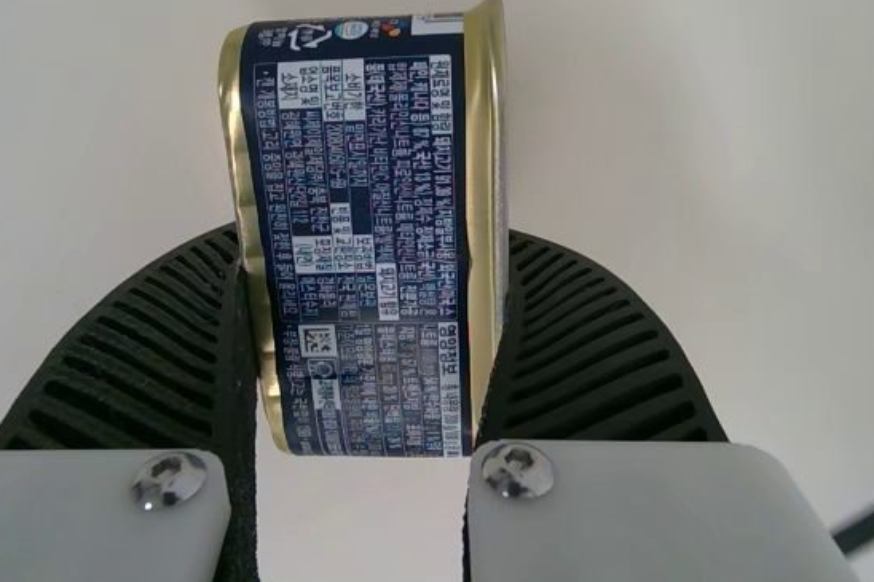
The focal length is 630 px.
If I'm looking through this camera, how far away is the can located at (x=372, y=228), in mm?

about 104 millimeters

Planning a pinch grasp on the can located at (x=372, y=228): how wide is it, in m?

about 0.045 meters

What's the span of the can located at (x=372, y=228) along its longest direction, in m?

about 0.078 meters

